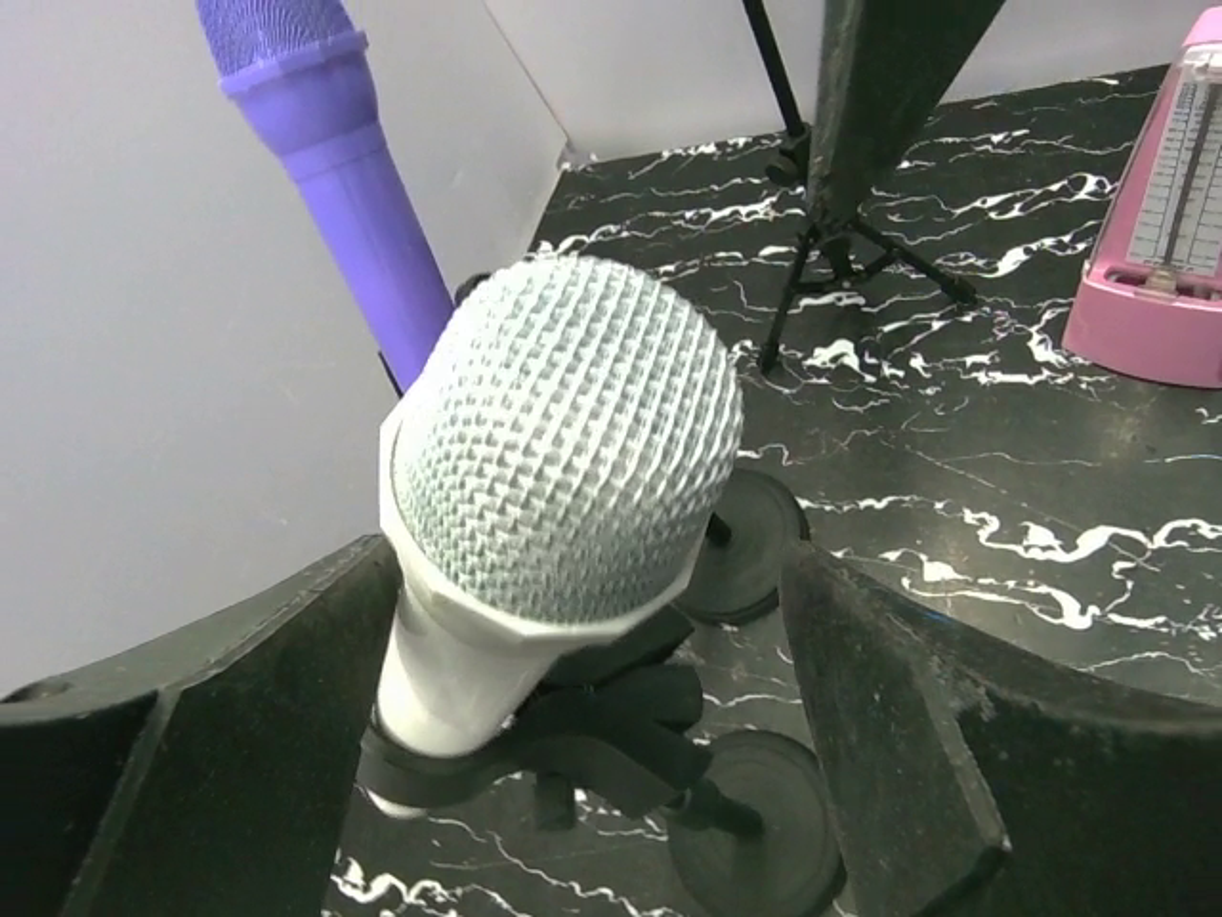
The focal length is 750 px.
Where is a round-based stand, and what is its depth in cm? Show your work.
Pixel: (757, 526)
Endpoints: (716, 623), (779, 482)
Span in pixels = √((779 - 716)² + (623 - 482)²) = 154 px
Real span ≈ 10.9 cm
Distance from the camera = focal length × real span / span in pixels = 750 × 10.9 / 154 = 53.1 cm
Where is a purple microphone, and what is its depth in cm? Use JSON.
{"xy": [291, 56], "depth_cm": 22.6}
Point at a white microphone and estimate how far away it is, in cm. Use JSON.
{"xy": [562, 438], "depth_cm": 10.0}
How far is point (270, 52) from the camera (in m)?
0.23
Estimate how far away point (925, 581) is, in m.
0.47
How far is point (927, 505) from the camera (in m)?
0.49
